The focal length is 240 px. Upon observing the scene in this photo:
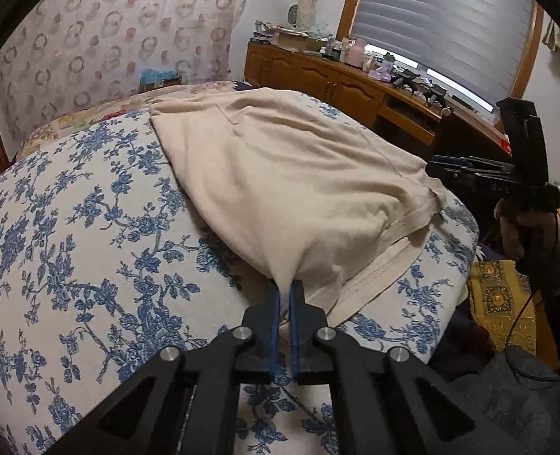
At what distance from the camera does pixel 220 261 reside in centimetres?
16.2

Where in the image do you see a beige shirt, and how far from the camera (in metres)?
[289, 171], 0.207 metres

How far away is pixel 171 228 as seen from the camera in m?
0.17

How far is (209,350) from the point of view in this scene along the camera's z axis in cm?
6.9

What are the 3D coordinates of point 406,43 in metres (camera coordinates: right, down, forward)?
(0.923, -1.369, 1.148)

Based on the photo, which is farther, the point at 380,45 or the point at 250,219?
the point at 380,45

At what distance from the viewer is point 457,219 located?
26.1cm

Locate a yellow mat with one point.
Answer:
[495, 294]

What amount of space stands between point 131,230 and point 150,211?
25mm

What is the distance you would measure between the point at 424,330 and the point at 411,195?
13.1cm

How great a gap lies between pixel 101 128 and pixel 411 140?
147.3 centimetres

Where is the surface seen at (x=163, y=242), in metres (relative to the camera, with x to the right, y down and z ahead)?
(-0.088, 0.011, 0.163)

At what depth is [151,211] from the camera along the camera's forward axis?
17.9 centimetres

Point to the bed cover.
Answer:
(78, 240)

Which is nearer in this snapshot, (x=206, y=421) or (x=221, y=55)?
(x=206, y=421)

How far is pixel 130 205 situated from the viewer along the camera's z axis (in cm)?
17.9

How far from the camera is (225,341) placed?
0.07m

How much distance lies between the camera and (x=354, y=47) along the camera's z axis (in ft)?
4.32

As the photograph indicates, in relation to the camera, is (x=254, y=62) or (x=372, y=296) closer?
(x=372, y=296)

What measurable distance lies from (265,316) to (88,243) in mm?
160
